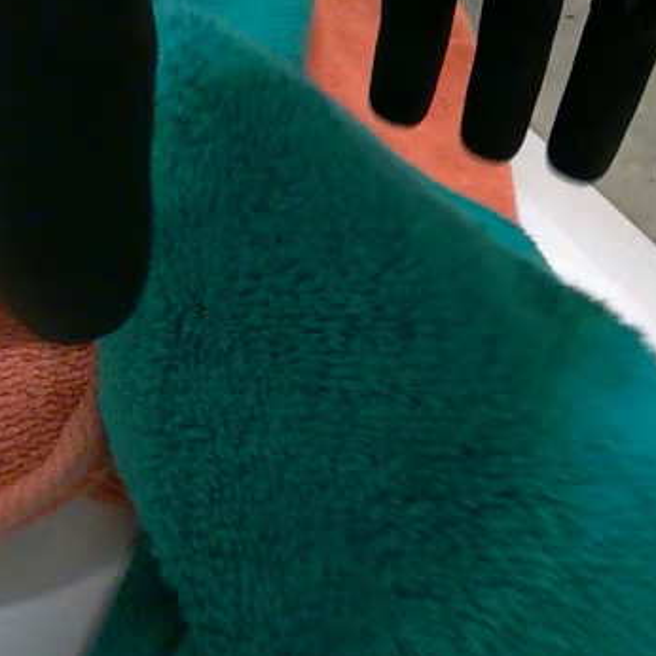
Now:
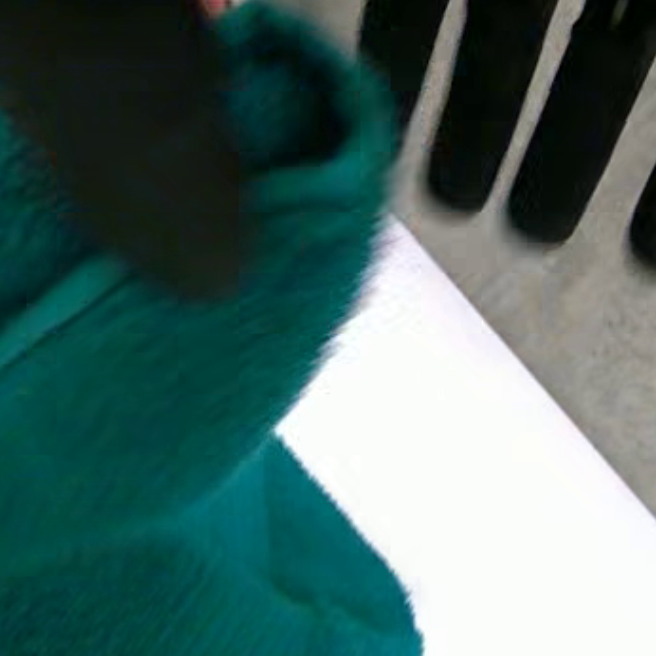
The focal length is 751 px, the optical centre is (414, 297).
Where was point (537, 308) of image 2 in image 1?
out of view
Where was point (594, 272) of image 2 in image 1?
out of view
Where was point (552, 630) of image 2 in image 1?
out of view
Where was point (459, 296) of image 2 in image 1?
[642, 238]
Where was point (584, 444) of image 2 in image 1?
out of view
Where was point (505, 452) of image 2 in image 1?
out of view
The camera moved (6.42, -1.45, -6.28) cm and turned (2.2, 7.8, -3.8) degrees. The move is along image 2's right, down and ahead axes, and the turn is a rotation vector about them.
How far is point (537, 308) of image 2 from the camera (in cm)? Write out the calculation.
Match in image 1: out of view, so can't triangulate
Depth ≈ 69.7 cm
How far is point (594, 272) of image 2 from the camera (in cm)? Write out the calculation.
Match in image 1: out of view, so can't triangulate
Depth ≈ 67.0 cm
